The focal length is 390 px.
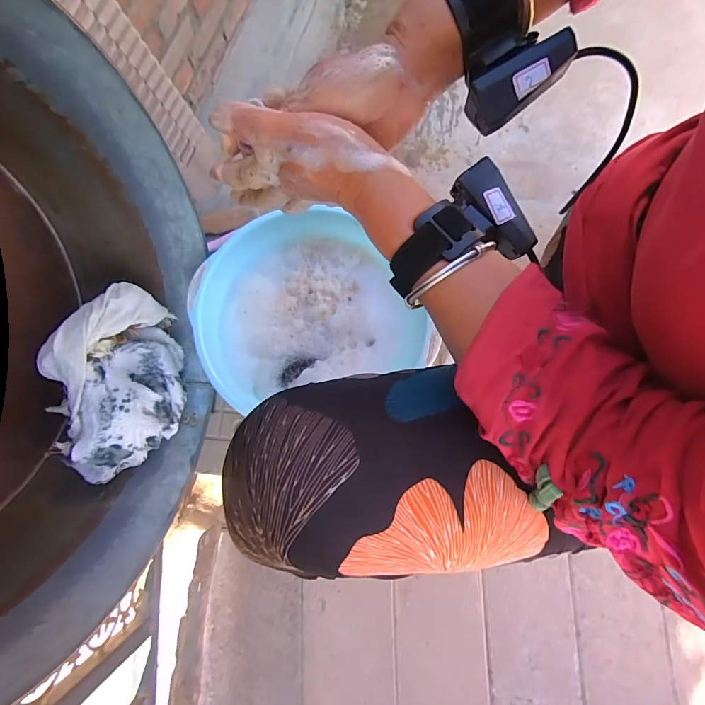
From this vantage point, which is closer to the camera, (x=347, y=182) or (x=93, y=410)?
(x=347, y=182)

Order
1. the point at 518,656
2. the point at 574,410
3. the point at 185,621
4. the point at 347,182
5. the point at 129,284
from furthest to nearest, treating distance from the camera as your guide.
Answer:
the point at 518,656 → the point at 185,621 → the point at 129,284 → the point at 347,182 → the point at 574,410

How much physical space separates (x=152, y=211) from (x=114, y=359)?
215 millimetres

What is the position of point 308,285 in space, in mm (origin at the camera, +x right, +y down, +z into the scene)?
(-70, -106, 626)

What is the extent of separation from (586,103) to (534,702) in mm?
1874

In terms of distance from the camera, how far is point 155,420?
52.2 centimetres

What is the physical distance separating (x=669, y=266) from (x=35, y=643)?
56.4 centimetres

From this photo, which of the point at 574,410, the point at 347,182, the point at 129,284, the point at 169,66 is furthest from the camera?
the point at 169,66

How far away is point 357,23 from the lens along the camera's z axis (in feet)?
4.244

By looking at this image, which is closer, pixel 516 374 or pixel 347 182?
pixel 516 374

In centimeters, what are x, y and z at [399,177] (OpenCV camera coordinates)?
(3.1, -11.4, 25.7)

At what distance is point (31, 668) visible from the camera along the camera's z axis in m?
0.336

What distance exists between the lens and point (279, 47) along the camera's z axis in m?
1.257

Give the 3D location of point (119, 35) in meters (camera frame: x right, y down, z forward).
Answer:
(-0.461, -0.630, 0.782)

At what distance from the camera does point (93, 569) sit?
45.4 cm

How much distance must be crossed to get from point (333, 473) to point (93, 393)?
16.98 inches

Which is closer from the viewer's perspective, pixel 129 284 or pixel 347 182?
pixel 347 182

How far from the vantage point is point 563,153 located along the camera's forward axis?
1.348 m

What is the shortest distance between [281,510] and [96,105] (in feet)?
1.621

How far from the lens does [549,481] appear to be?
19.8 centimetres

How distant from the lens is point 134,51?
0.816 m

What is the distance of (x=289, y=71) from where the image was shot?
129.2 centimetres

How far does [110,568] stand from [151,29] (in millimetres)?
1108
